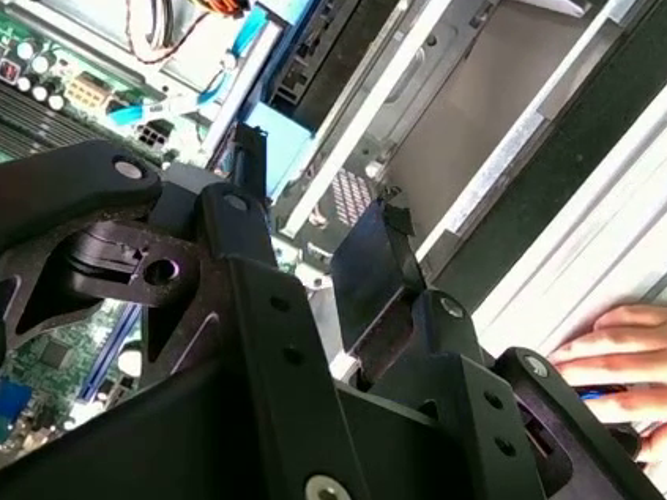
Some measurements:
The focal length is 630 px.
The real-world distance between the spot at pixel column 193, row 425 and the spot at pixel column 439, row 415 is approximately forty-one millimetres.
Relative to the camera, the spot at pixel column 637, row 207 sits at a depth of three hundred ninety-two millimetres.
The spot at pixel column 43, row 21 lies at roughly three hundred nine millimetres from the camera.
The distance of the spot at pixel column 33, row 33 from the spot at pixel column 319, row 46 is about one hundred ninety-four millimetres.
